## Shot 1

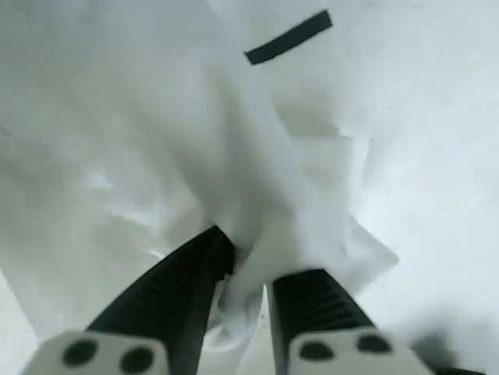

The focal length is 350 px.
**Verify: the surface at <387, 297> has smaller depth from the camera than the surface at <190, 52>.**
Nope

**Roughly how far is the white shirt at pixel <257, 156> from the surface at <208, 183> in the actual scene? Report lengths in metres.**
0.023

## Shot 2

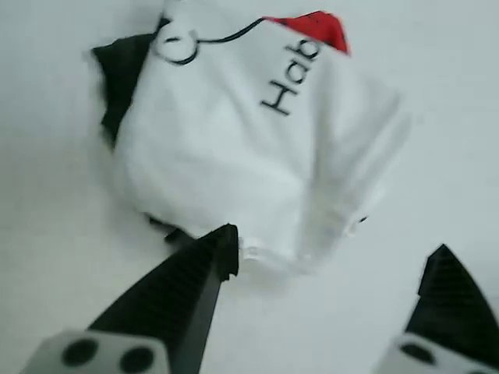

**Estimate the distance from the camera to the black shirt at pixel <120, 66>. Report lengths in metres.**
0.230

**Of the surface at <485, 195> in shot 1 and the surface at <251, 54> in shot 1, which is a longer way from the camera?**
surface at <485, 195> in shot 1

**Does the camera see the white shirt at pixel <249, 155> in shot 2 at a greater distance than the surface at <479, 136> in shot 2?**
Nope

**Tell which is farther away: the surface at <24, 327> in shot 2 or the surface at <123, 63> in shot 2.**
surface at <24, 327> in shot 2

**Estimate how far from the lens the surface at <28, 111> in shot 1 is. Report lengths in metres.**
0.128

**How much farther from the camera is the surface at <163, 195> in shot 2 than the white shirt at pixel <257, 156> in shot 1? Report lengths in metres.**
0.069

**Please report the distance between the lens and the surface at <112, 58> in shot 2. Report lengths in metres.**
0.230

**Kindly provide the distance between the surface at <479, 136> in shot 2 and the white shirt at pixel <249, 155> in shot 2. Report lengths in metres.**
0.210

